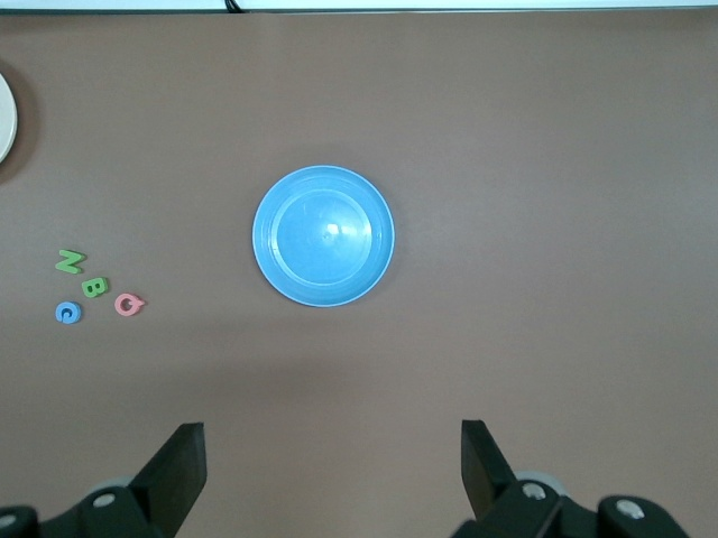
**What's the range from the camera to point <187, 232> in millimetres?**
628 millimeters.

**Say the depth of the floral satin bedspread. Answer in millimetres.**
I don't see the floral satin bedspread anywhere in the frame.

